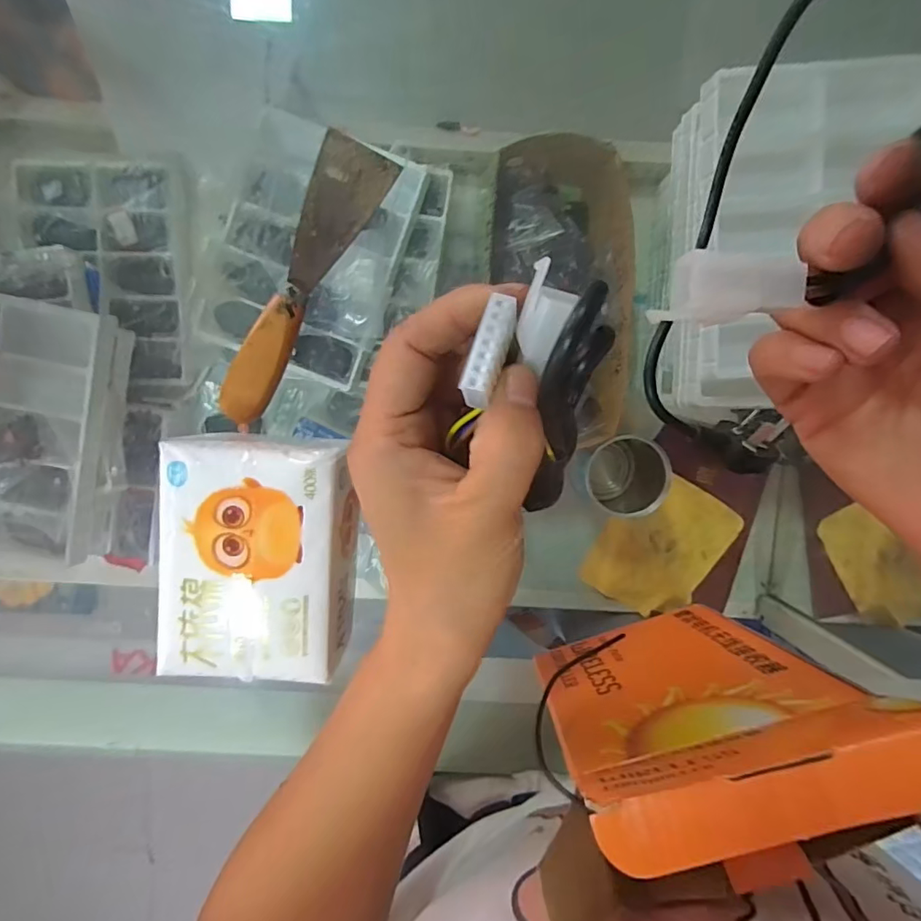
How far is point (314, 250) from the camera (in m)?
0.28
